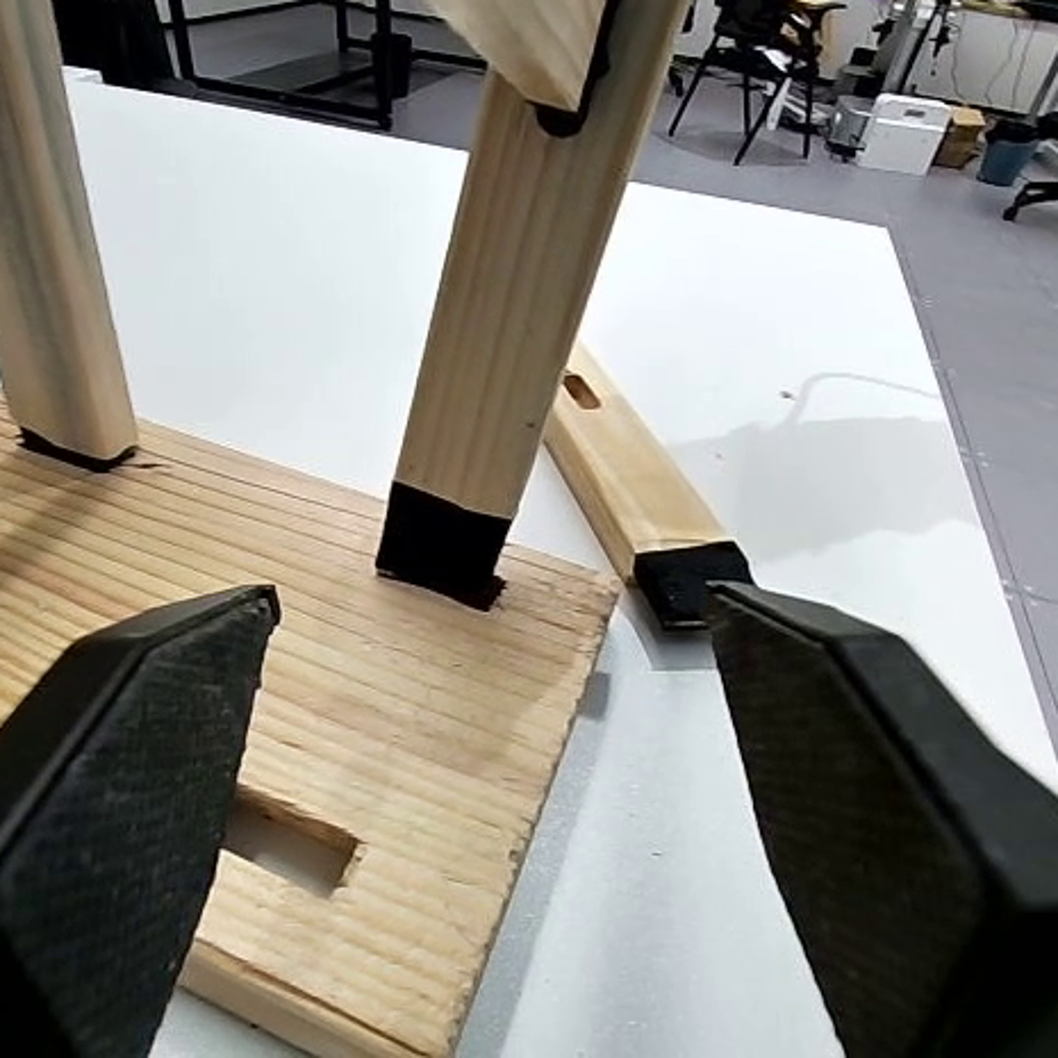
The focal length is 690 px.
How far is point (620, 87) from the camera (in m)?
0.144
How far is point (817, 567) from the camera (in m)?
0.270
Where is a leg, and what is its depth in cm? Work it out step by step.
Location: (542, 194)
Edge pixels: (450, 241), (591, 287)
Size in pixels = sqrt((591 - 450)^2 + (287 - 241)^2) = 148 px
Physical size: about 3.6 cm
Depth = focal length * physical size / size in pixels = 690 * 3.6 / 148 = 16.8 cm
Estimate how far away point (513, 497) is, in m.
0.191
